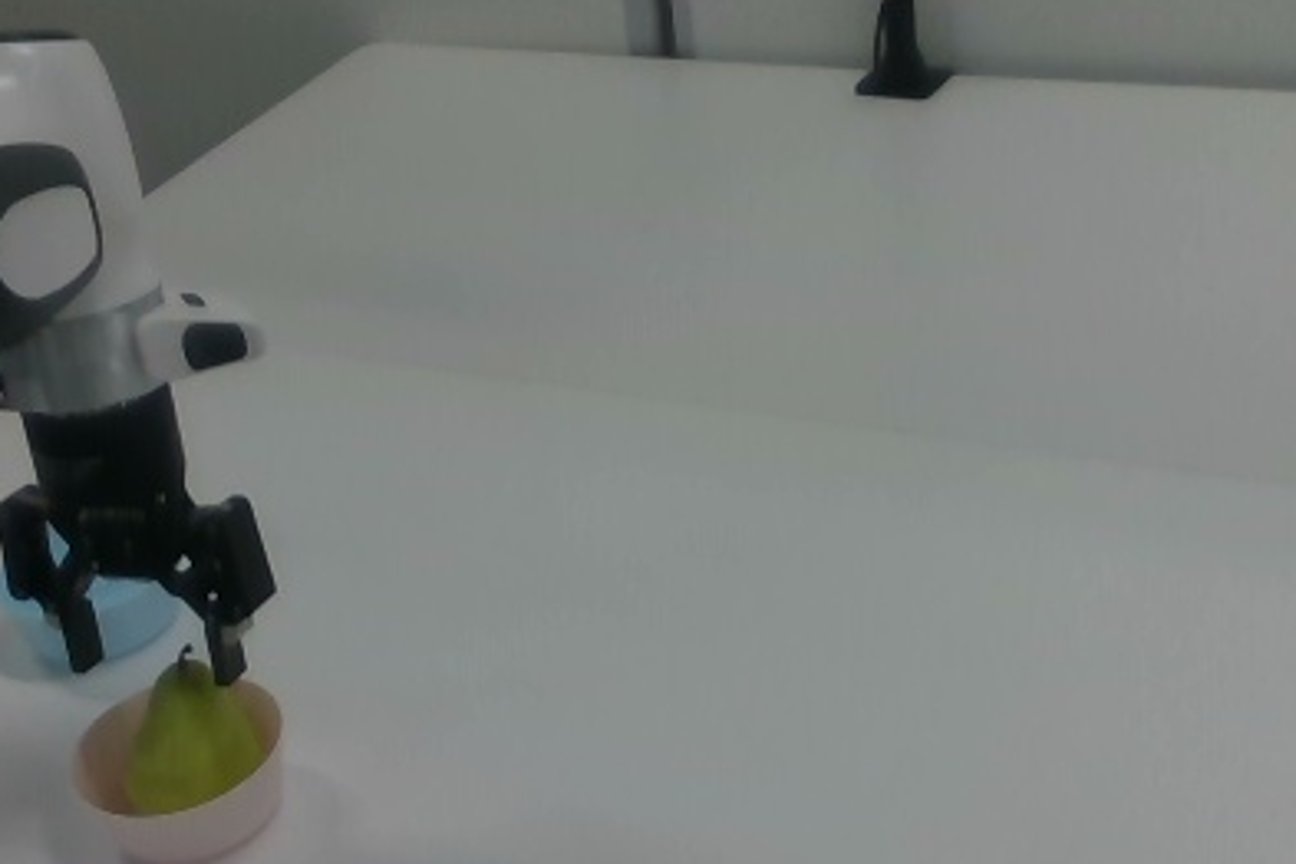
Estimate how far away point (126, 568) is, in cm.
105.3
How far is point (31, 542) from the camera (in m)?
1.076
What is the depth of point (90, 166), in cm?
94.7
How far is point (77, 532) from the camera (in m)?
1.043
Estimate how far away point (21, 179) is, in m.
0.886
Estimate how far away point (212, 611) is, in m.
1.043
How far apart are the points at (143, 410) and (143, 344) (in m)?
0.038
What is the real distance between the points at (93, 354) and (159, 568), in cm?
12.5
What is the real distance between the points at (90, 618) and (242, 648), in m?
0.099
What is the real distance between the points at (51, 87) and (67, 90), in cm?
0.9
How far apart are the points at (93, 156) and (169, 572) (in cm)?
21.9
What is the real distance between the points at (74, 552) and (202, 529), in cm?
8.1
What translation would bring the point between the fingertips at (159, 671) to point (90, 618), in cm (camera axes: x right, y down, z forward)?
-4.0, -2.8, 1.0
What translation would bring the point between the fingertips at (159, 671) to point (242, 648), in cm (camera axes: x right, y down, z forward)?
5.0, -1.5, -2.7
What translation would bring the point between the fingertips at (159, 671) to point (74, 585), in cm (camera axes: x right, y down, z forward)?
-3.9, -4.8, -2.8
